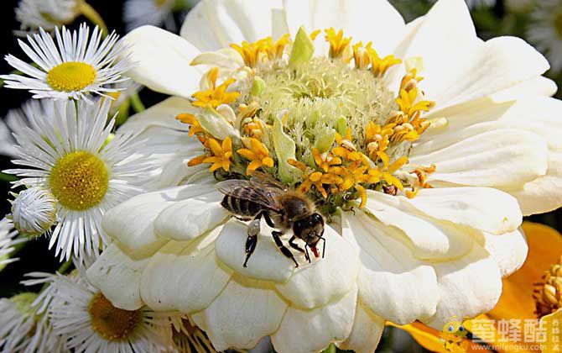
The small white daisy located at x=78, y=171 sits 13.7 cm from the camera.
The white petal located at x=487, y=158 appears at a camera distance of 14.0 cm.
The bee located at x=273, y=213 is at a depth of 13.0 cm.
